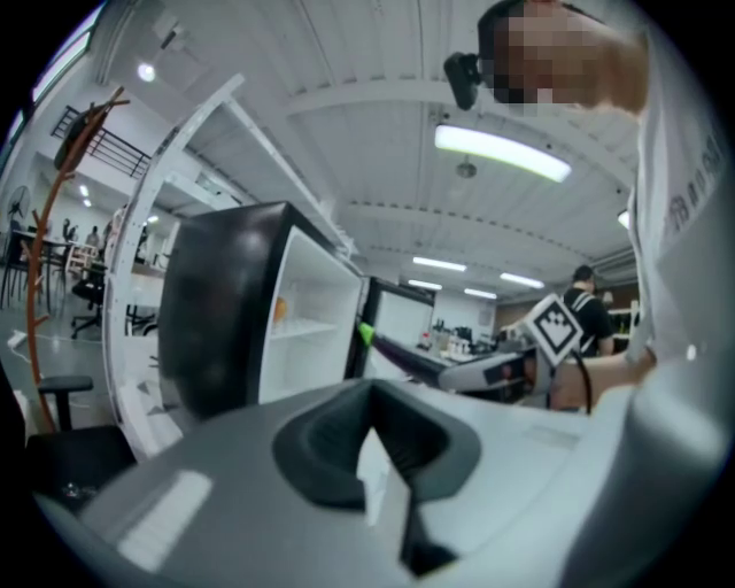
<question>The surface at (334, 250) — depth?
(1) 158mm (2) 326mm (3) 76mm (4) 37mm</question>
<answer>2</answer>
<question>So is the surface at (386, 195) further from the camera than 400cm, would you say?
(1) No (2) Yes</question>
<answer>1</answer>
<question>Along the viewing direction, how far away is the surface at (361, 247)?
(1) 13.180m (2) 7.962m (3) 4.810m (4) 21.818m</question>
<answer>3</answer>
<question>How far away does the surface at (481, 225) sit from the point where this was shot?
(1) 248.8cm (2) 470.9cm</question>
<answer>1</answer>
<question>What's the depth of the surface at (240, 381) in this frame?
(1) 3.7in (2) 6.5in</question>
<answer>2</answer>
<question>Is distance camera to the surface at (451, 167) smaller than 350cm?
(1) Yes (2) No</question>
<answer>1</answer>
